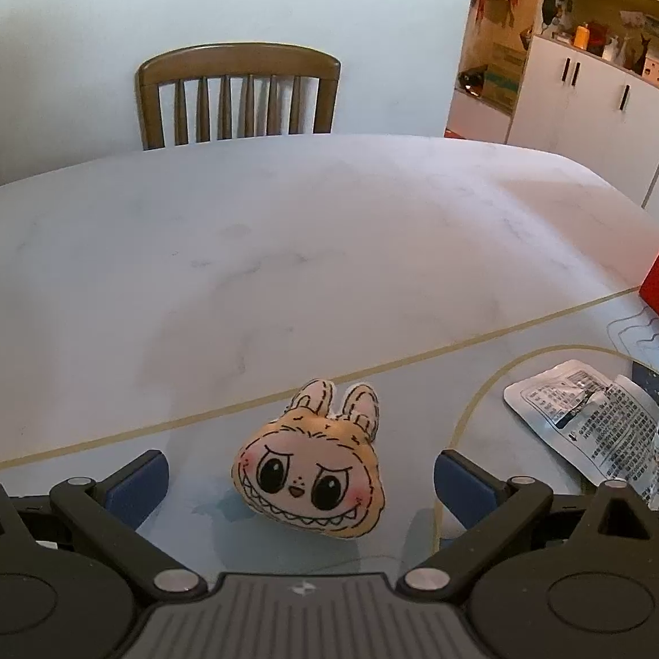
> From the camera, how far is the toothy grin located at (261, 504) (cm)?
approx. 13.6 cm
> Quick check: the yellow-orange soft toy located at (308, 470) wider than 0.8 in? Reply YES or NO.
YES
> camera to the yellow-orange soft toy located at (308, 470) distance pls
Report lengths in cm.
approx. 13.2 cm
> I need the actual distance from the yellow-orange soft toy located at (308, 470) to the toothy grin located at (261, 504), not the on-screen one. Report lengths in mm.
approx. 21 mm
